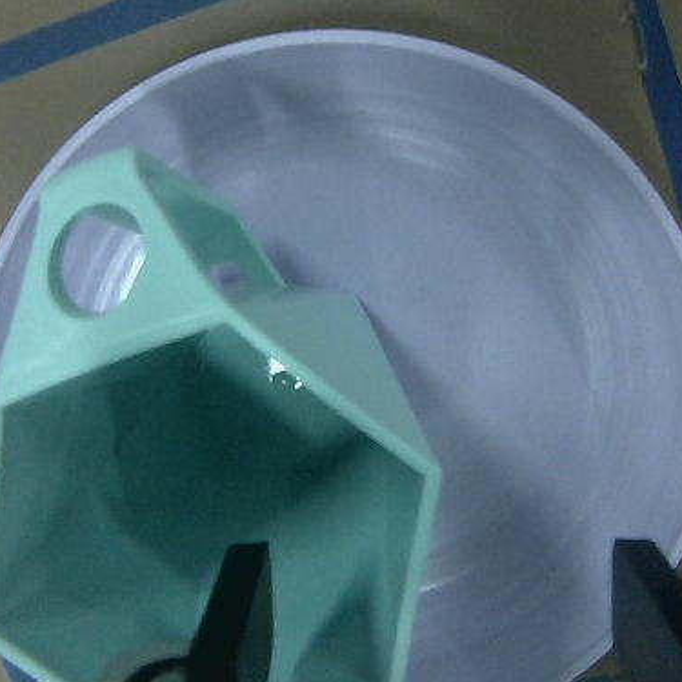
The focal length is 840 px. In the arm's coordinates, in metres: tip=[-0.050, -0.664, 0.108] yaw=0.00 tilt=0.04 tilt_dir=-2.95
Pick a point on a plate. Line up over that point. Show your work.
Plate: pixel (402, 171)
Going straight down, the gripper lands at: (429, 439)
Error right in the picture ~ -0.006 m
Error up in the picture ~ 0.078 m
Picture right, in the arm's axes = (cos(yaw), sin(yaw)) = (cos(0.00), sin(0.00)) = (1.000, 0.000)
Picture up, in the arm's axes = (-sin(yaw), cos(yaw)) = (0.000, 1.000)
Move = error right * picture right + error up * picture up = -0.006 * (1.000, 0.000) + 0.078 * (0.000, 1.000) = (-0.006, 0.078) m
Target = tip + move = (-0.050, -0.664) + (-0.006, 0.078) = (-0.056, -0.586) m
Distance to move = sqrt((-0.006)**2 + 0.078**2) = 0.078 m
Already lined up (within 0.02 m)? 0.078 >= 0.02, so no
